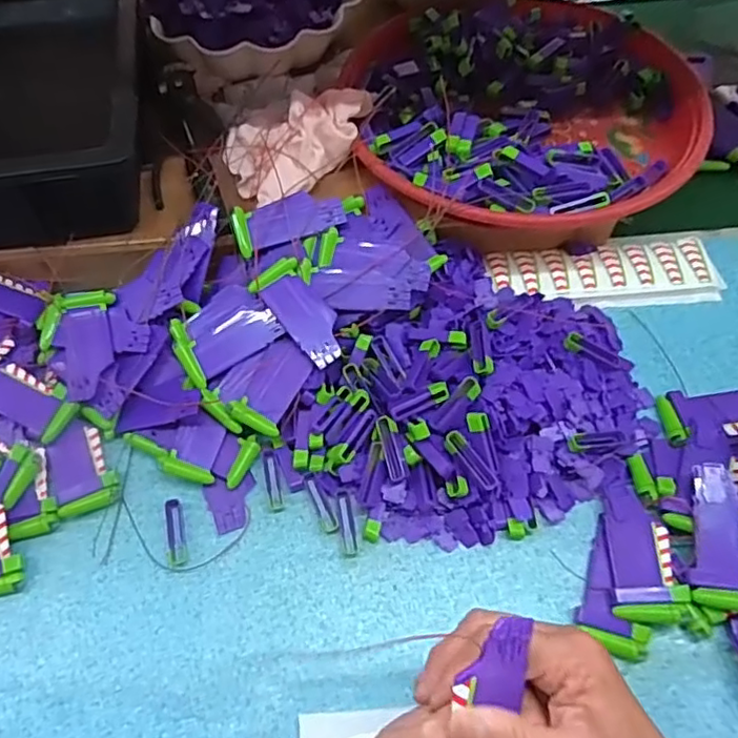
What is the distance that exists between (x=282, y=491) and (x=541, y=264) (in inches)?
11.70

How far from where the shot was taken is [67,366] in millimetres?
471

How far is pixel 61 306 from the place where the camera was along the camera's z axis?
0.49 metres

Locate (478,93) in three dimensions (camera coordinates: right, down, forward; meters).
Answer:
(0.101, -0.258, 0.585)

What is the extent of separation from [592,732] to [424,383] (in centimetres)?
25.0

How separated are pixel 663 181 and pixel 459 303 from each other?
0.643 ft

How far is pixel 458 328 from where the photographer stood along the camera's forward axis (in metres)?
0.49

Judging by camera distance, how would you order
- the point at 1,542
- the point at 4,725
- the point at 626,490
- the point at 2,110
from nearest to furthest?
1. the point at 4,725
2. the point at 1,542
3. the point at 626,490
4. the point at 2,110

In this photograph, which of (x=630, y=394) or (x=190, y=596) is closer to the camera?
(x=190, y=596)

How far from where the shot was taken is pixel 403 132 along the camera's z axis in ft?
1.76

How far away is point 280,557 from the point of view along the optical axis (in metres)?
0.44

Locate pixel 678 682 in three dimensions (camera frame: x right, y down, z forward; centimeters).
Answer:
(19.2, 19.6, 41.2)

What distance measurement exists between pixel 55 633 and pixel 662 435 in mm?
457

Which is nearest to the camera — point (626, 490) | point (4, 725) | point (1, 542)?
point (4, 725)

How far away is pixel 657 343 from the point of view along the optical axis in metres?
0.54

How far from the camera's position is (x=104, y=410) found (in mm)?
469

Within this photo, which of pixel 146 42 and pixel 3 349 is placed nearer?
pixel 3 349

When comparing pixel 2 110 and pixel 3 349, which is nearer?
pixel 3 349

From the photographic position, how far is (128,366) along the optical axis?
18.83 inches

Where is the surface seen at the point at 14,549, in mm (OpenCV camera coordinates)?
(-252, 128, 426)

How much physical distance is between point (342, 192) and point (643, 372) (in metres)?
0.29

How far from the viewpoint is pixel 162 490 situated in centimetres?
46.0

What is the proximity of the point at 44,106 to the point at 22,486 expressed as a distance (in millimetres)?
538
